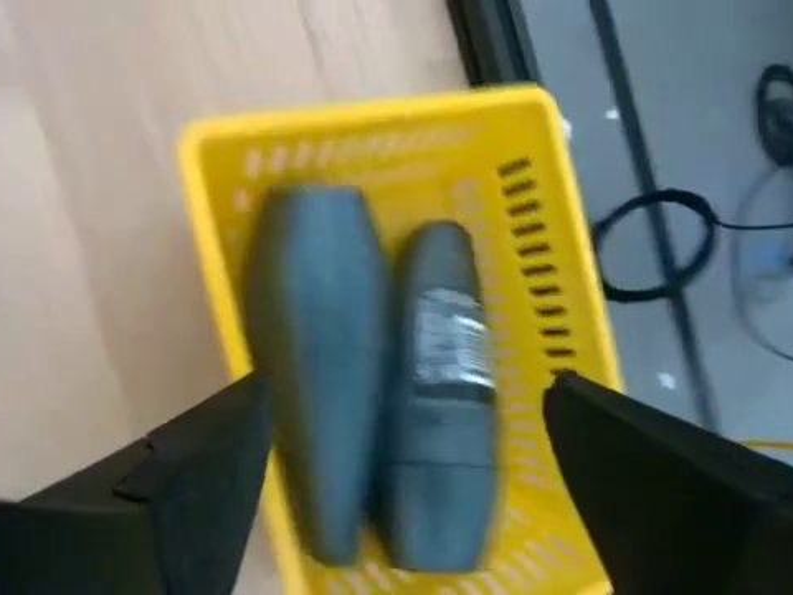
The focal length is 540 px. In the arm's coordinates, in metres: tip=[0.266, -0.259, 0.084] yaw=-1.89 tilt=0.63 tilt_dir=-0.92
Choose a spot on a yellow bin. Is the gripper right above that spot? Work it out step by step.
Yellow bin: at (456, 156)
Where the gripper would land: (342, 392)
Error right in the picture ≈ 0.040 m
Error up in the picture ≈ 0.073 m
Picture right, in the arm's axes = (cos(yaw), sin(yaw)) = (cos(-1.89), sin(-1.89)) = (-0.314, -0.949)
Picture up, in the arm's axes = (-sin(yaw), cos(yaw)) = (0.949, -0.314)
Move = error right × picture right + error up × picture up = 0.040 × (-0.314, -0.949) + 0.073 × (0.949, -0.314) = (0.057, -0.061) m
New position = tip + move = (0.266, -0.259) + (0.057, -0.061) = (0.323, -0.320) m
Length of the move = √(0.057² + (-0.061)²) = 0.083 m
Lined up (within 0.02 m)? 0.083 ≥ 0.02, so no
